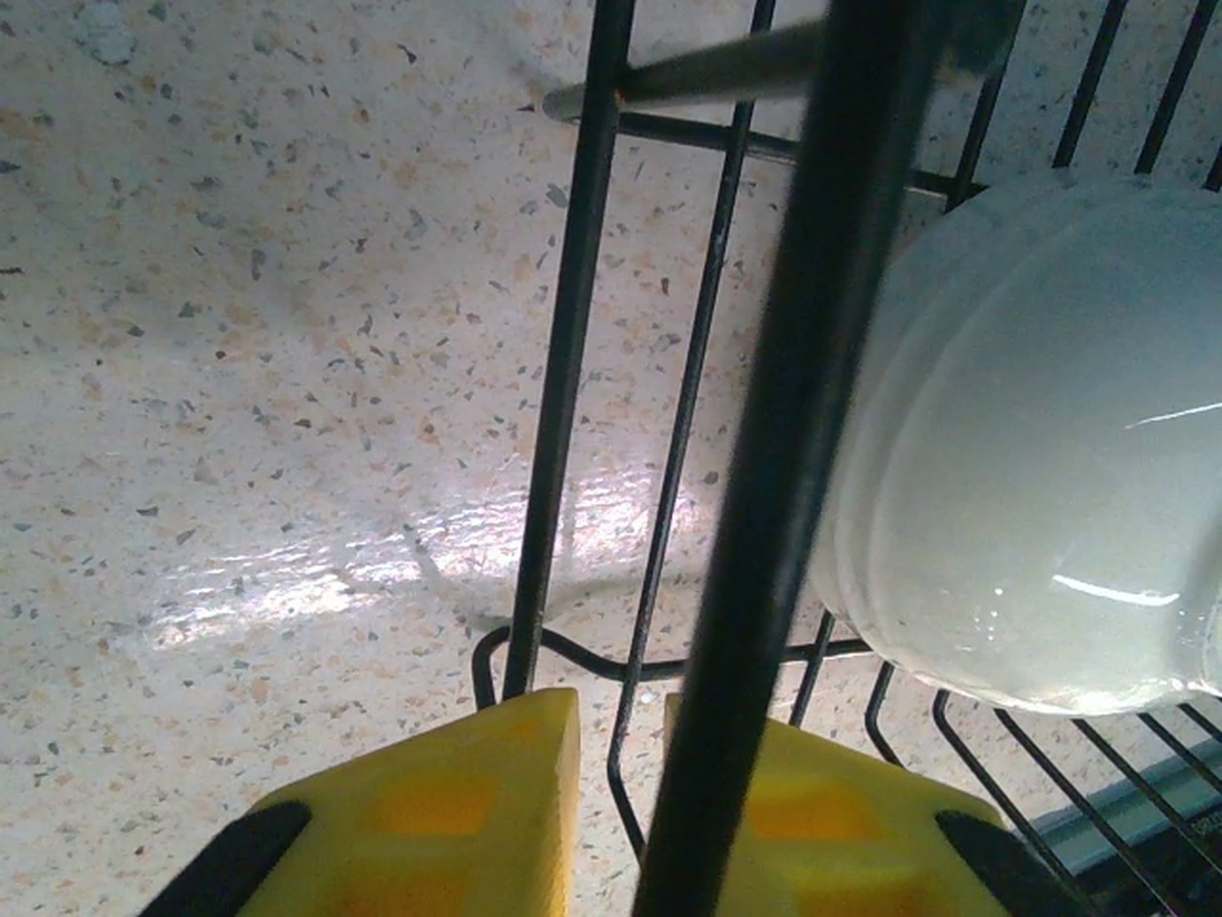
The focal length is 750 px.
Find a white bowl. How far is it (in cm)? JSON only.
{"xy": [1020, 533], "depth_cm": 11.6}
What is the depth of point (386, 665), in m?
0.163
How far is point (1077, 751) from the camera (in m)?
0.298
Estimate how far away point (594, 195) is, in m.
0.078
